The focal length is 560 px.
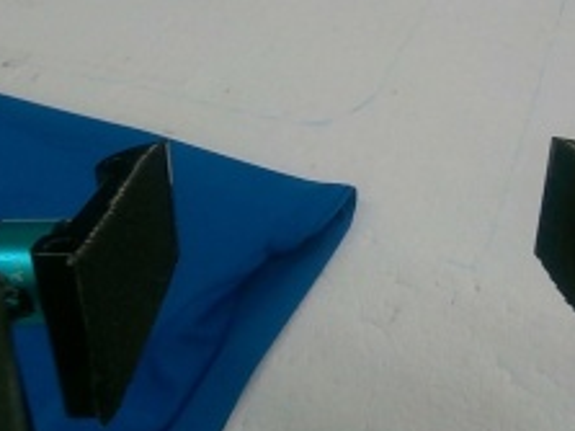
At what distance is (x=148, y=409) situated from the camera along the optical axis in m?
0.180

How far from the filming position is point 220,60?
0.311 meters

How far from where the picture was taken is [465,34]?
293 millimetres

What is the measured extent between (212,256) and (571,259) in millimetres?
143

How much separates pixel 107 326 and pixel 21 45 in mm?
336

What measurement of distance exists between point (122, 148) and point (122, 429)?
135mm

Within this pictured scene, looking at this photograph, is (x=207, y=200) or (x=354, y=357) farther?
(x=207, y=200)

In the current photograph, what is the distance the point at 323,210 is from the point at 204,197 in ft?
0.168

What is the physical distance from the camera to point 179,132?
0.275m

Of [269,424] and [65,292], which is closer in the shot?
[65,292]

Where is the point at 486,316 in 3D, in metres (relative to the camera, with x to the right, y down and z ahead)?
(0.067, 0.034, 0.189)

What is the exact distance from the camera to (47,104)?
309 millimetres

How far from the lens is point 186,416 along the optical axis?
177mm

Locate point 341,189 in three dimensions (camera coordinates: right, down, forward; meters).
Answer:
(0.022, -0.011, 0.231)

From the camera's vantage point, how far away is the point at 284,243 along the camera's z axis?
21.7 centimetres

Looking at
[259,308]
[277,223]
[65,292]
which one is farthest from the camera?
[277,223]

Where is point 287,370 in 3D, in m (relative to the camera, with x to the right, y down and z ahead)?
(0.000, 0.050, 0.188)

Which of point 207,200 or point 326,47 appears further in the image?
point 326,47

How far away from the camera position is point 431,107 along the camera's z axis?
10.25 inches

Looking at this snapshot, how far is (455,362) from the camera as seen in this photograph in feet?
0.591

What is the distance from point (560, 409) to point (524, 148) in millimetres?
111

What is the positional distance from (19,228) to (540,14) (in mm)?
298

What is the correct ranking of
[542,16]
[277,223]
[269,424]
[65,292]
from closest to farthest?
[65,292] → [269,424] → [277,223] → [542,16]
